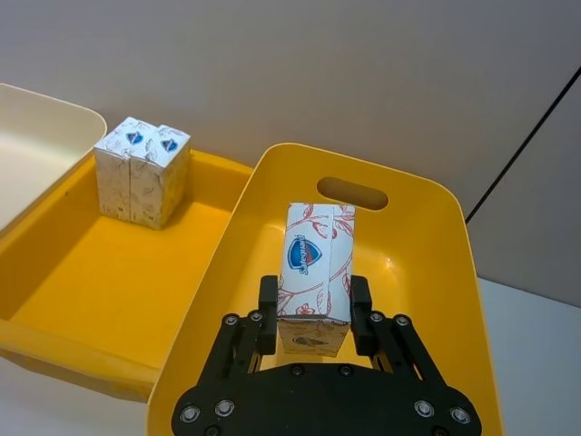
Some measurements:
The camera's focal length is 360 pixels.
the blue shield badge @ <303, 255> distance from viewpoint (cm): 16.5
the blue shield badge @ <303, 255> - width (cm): 1.3
